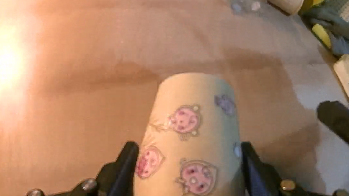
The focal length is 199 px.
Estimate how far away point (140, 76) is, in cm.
19.6
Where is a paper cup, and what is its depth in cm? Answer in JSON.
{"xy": [191, 156], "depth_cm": 8.2}
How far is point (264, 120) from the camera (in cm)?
21.7
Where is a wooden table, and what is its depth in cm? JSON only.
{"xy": [58, 49], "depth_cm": 17.9}
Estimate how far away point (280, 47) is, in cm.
28.5
